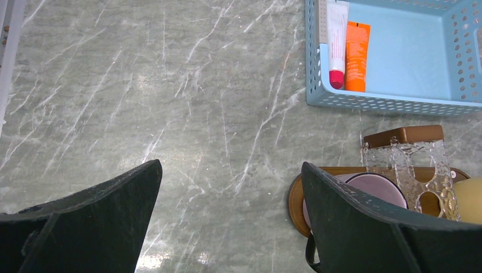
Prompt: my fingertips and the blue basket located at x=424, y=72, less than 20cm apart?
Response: no

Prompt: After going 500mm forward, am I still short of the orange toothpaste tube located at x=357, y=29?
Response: no

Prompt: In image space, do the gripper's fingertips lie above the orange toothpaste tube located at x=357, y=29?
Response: no

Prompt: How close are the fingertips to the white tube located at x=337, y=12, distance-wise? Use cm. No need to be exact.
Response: 37

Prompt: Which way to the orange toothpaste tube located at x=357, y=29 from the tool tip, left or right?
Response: right

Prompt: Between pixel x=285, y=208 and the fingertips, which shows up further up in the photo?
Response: the fingertips

